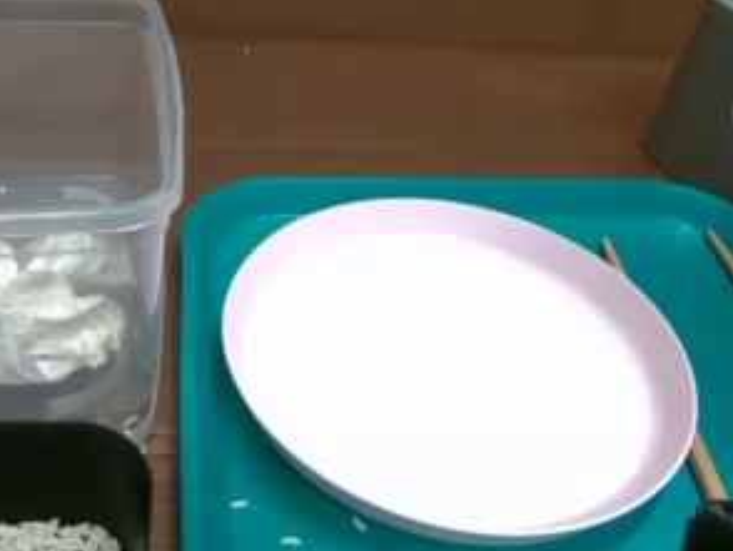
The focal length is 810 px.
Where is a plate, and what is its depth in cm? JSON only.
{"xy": [459, 367], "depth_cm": 33.3}
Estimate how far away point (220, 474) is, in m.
0.284
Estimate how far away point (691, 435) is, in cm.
29.5
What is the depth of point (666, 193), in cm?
44.1
